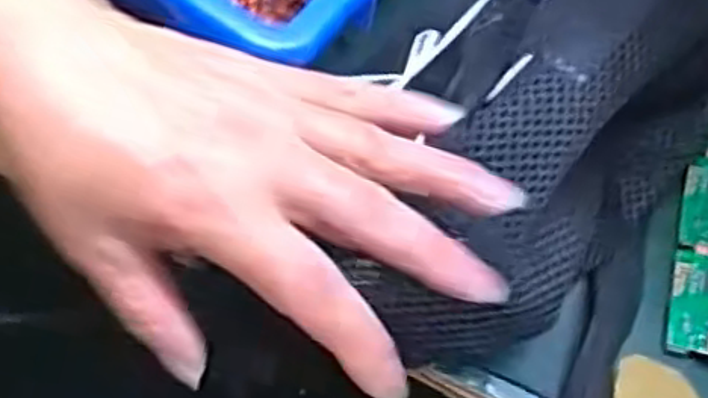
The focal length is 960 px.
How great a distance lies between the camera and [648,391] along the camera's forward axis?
1.244 feet

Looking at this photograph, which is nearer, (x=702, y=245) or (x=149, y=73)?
(x=149, y=73)

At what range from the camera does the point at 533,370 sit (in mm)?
379

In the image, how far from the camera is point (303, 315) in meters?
0.271

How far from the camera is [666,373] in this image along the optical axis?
0.383 metres

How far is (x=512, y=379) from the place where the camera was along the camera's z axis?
379mm

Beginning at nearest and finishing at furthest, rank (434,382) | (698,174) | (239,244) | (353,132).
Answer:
1. (239,244)
2. (353,132)
3. (434,382)
4. (698,174)

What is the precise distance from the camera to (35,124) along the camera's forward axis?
0.270m

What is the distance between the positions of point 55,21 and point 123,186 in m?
0.052

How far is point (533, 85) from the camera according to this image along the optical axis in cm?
36.7

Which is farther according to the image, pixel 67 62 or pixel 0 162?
pixel 0 162

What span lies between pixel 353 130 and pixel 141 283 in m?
0.080

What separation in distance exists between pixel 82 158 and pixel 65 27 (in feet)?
0.128

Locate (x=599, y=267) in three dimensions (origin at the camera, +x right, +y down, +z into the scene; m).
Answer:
(0.101, 0.028, 0.395)

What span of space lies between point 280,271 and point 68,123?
0.073 m

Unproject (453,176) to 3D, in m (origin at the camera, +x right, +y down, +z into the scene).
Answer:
(0.031, -0.007, 0.299)

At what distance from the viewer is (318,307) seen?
0.269 m

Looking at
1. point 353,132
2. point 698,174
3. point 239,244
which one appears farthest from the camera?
point 698,174

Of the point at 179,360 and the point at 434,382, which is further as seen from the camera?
the point at 434,382

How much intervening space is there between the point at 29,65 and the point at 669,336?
0.265 metres

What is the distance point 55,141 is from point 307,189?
2.88 inches

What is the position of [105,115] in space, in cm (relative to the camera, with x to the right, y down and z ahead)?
(-7.1, -2.4, 27.1)

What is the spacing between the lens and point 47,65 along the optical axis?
270 millimetres
